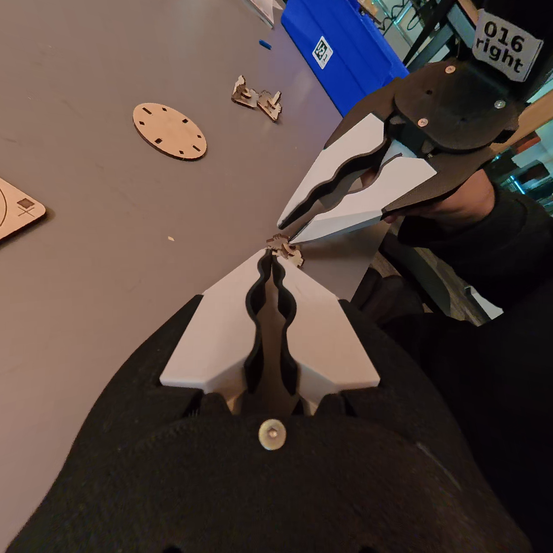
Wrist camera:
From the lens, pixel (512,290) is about 10.4 inches away.
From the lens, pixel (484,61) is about 5.6 inches away.
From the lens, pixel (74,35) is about 6.6 inches away.
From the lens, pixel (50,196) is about 4.6 inches away.
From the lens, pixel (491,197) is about 8.3 inches away.
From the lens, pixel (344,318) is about 3.4 inches away.
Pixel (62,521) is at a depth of 1.6 inches.
